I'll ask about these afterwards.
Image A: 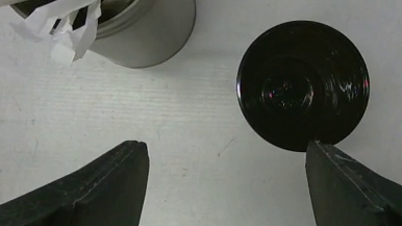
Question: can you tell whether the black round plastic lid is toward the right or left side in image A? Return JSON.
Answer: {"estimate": "right"}

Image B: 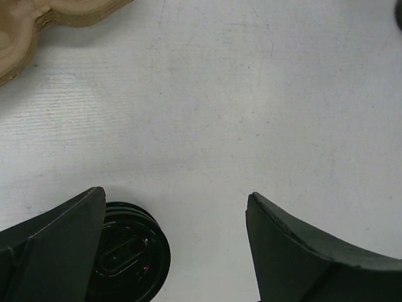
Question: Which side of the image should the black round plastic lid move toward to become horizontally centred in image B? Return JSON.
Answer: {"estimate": "right"}

